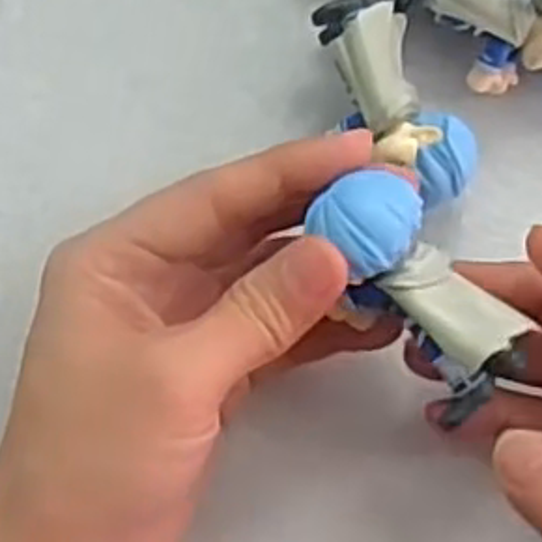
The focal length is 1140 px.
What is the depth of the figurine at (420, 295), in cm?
27.3
